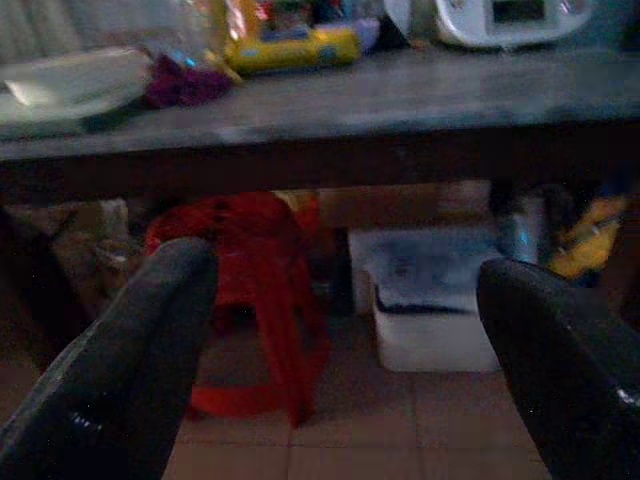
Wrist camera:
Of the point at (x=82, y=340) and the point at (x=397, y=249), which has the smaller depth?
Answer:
point at (x=82, y=340)
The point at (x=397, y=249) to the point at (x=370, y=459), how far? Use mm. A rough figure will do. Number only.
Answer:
474
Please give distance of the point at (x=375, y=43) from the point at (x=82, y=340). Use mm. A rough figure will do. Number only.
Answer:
926
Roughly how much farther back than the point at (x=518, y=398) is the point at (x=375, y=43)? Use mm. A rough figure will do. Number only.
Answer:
785
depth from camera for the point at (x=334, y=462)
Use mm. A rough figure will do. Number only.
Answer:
848
